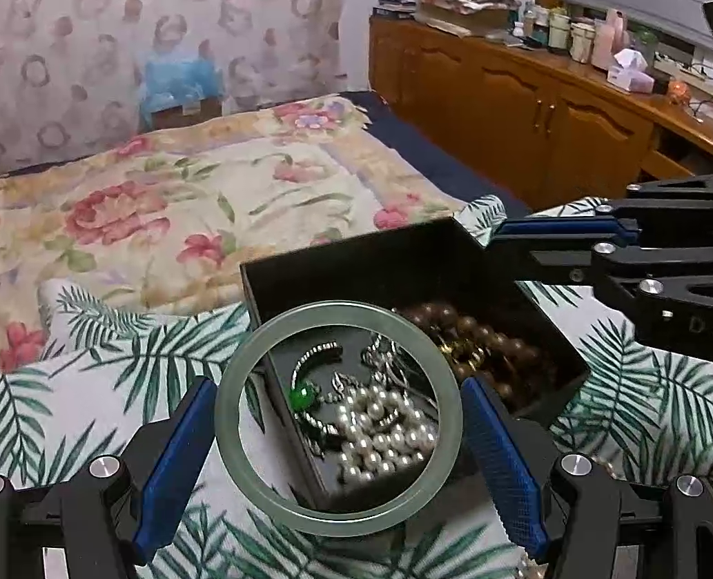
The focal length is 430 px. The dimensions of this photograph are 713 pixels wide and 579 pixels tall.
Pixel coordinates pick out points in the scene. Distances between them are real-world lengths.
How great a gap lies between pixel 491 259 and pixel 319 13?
2033 mm

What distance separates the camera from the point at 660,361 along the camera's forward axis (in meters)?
0.24

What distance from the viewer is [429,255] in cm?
25.2

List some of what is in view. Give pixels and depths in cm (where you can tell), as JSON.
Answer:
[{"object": "wooden cabinet", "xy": [549, 106], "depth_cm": 122.5}, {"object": "floral spread", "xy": [177, 203], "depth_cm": 88.2}, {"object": "pale green jade bangle", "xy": [226, 416]}, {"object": "open black box", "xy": [342, 257], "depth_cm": 23.0}]

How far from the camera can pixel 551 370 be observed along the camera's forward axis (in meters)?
0.19

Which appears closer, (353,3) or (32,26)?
(32,26)

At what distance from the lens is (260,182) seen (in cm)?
95.6

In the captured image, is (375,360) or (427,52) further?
(427,52)

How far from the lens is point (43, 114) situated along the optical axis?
136.8cm

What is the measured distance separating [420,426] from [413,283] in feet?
0.31

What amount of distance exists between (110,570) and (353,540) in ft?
0.47

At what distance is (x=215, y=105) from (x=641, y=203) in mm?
1830

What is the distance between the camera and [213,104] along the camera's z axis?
1.64m

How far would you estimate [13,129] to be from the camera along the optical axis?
1.32 meters

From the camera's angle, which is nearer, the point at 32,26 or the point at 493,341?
the point at 493,341

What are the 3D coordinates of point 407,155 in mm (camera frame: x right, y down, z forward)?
(137, -353, 1083)

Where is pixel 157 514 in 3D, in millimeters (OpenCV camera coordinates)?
(-37, 43, 66)

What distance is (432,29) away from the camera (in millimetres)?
1573
